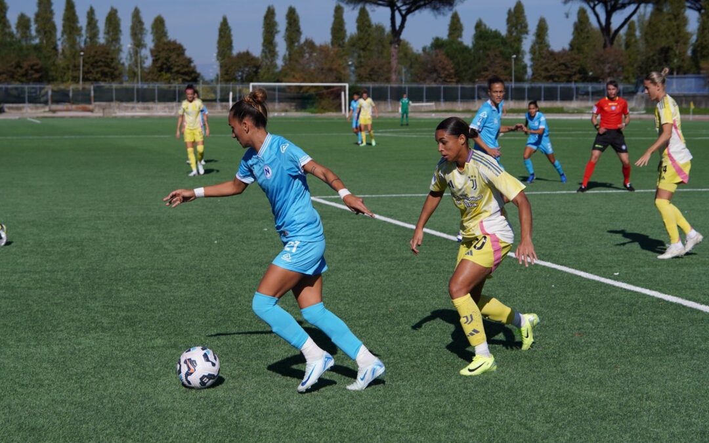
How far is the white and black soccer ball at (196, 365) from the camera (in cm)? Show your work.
Edges: (177, 367), (220, 367)
Real size ≈ 27.9 cm
Size in pixels = 220 - 177 = 43 px
Focal length ≈ 840 px
Depth = focal length × real size / size in pixels = 840 × 27.9 / 43 = 545.0 cm
